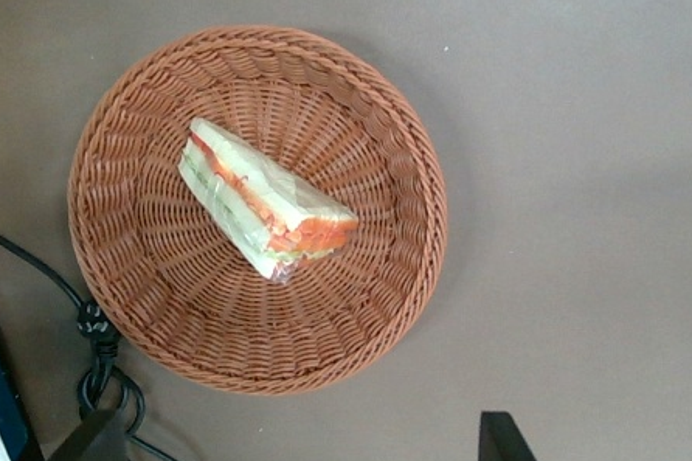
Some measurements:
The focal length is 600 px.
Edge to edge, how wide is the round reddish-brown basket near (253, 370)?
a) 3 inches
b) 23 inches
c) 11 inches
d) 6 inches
c)
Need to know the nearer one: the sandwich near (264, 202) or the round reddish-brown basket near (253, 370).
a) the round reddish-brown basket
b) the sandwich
b)
